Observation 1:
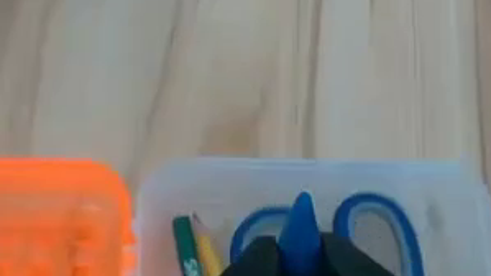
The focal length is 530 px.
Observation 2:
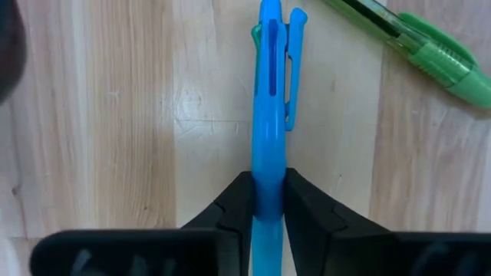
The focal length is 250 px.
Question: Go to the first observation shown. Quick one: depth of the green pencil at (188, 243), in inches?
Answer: It's roughly 9.1 in from the lens.

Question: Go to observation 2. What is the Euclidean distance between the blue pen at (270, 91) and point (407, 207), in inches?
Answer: They're about 2.5 in apart.

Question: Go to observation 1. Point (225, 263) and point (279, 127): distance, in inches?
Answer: Around 2.8 in, point to point.

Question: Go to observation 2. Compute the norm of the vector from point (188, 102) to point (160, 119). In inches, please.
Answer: Somewhere around 0.5 in.

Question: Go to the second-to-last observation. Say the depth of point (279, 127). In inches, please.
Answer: Approximately 10.1 in.

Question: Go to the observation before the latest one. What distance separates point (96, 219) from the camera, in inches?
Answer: The camera is 9.3 in from point (96, 219).

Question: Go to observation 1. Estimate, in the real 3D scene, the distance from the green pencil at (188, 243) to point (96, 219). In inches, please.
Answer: Around 1.7 in, point to point.

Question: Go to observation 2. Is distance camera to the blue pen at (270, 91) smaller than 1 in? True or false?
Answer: false

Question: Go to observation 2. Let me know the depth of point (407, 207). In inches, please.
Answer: It's roughly 3.5 in from the lens.

